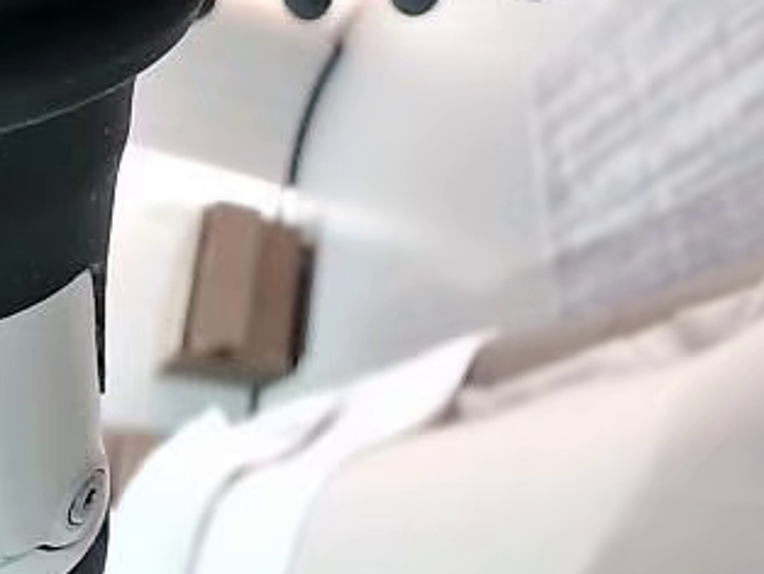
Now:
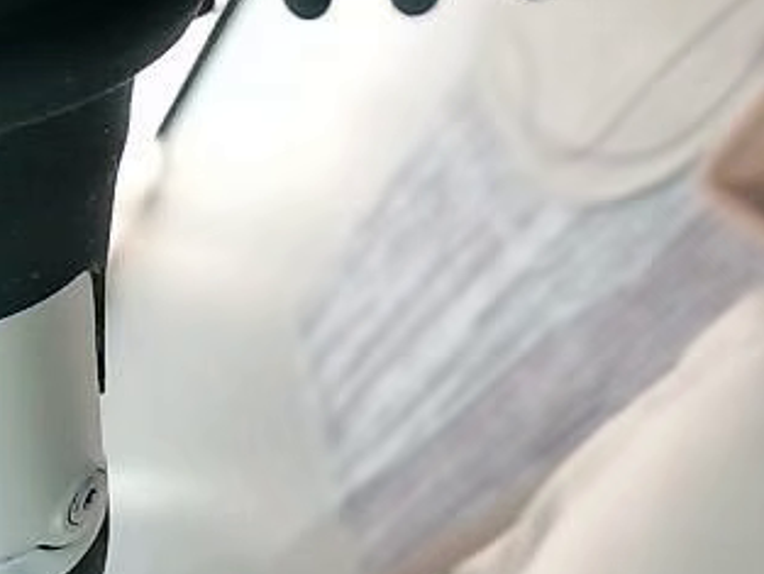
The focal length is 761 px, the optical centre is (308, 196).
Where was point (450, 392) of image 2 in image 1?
[695, 173]
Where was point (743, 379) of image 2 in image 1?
out of view
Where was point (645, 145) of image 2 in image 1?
out of view
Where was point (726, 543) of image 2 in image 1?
out of view
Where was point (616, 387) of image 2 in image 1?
out of view
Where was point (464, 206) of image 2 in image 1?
out of view
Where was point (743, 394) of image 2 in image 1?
out of view
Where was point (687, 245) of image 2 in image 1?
out of view
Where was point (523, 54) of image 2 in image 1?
out of view
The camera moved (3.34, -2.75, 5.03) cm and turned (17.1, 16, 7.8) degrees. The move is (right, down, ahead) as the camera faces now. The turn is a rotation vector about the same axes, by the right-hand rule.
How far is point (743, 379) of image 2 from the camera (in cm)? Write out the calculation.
Match in image 1: out of view, so can't triangulate
Depth ≈ 42.8 cm
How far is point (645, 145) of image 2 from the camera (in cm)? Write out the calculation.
Match in image 1: out of view, so can't triangulate
Depth ≈ 81.3 cm
